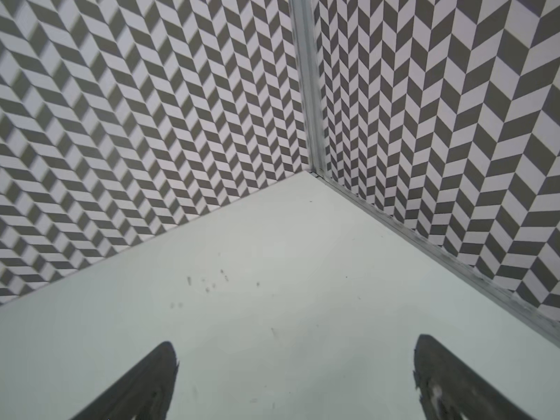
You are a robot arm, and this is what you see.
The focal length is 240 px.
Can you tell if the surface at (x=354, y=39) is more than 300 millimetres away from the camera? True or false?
True.

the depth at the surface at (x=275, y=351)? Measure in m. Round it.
0.25 metres or so.

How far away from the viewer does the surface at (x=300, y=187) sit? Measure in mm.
Roughly 517 millimetres from the viewpoint.

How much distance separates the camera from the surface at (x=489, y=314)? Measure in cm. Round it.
Depth: 24 centimetres.

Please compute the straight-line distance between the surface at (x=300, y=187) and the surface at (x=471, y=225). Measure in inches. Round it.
My estimate is 12 inches.

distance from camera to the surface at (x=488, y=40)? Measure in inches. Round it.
Depth: 9 inches.

